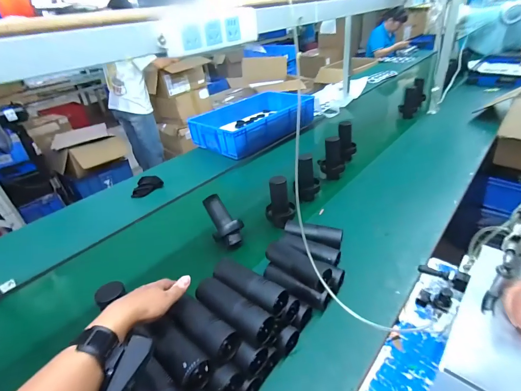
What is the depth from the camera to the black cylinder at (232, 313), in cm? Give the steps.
Edge pixels: (197, 287), (270, 335)
Physical span across the line of sight ≈ 16.3 cm
Span in the image = √((270 − 197)² + (335 − 287)²) = 87 px
Focal length ≈ 290 px
Distance = focal length × physical span / span in the image = 290 × 16.3 / 87 = 54.3 cm
